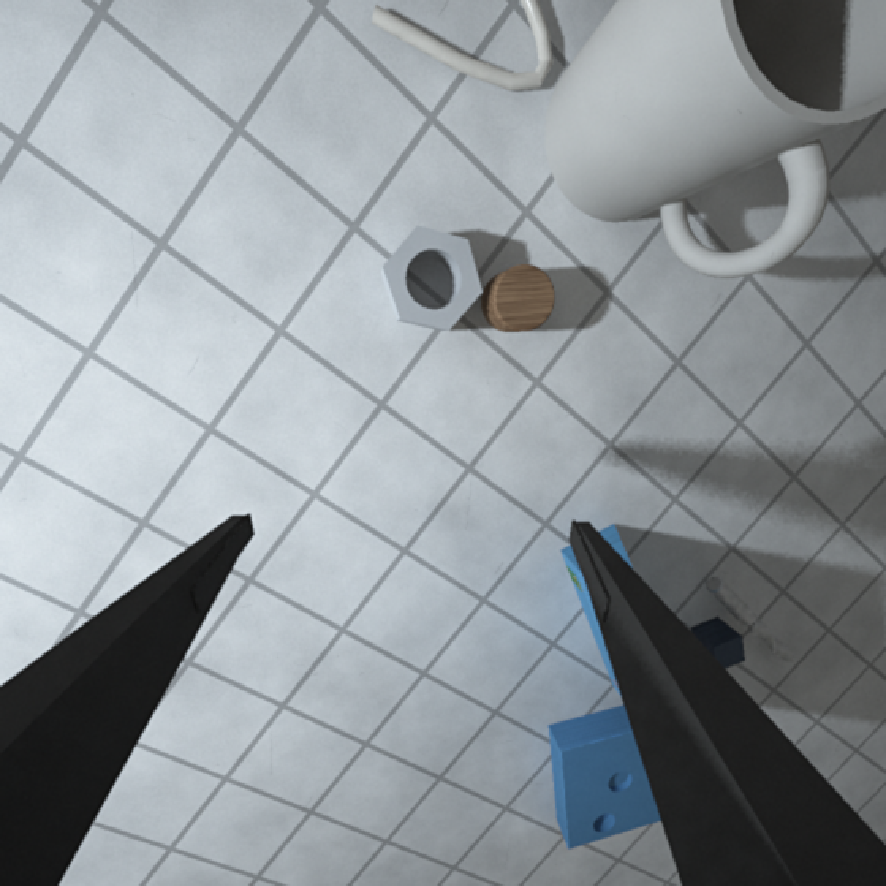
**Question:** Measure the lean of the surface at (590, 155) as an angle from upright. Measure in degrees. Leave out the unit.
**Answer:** 0

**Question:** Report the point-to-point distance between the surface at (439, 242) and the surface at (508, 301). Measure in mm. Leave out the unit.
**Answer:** 39

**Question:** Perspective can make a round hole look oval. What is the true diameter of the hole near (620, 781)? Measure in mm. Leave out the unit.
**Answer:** 17

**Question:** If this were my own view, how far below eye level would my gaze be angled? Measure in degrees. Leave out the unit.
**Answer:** 73

